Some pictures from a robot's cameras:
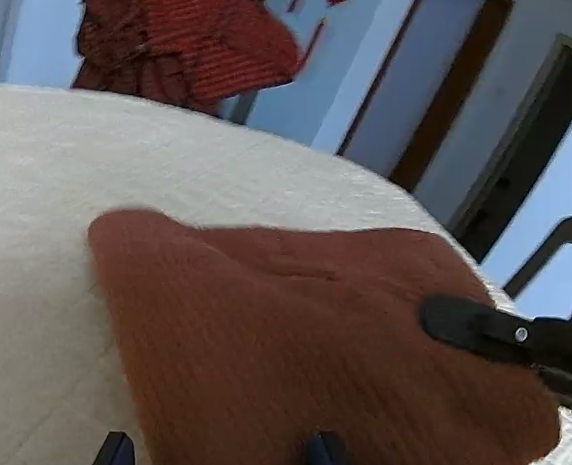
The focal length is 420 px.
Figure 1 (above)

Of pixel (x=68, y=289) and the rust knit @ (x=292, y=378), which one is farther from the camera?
Pixel (x=68, y=289).
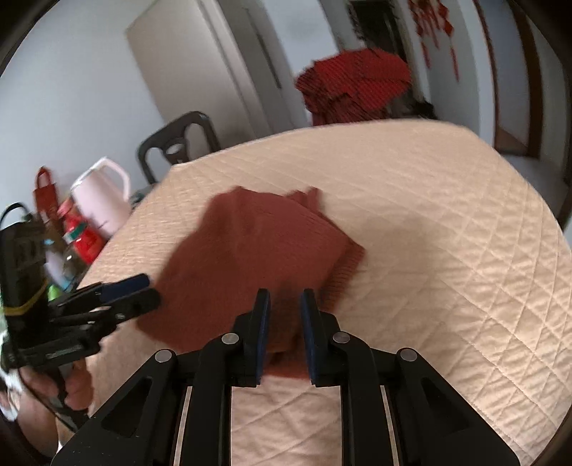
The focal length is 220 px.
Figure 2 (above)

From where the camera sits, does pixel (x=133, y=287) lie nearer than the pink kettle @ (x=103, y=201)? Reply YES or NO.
YES.
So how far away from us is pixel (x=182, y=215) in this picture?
37.5 cm.
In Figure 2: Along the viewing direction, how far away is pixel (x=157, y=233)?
36.4 cm.
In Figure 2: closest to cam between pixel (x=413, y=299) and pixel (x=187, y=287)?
Pixel (x=413, y=299).
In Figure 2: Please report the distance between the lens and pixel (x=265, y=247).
18.7 cm.
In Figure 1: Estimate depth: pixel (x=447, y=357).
15.3 cm.
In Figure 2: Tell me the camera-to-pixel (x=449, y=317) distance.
11.7 cm.
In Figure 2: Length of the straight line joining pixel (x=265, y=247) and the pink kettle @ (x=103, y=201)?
54.7 cm.
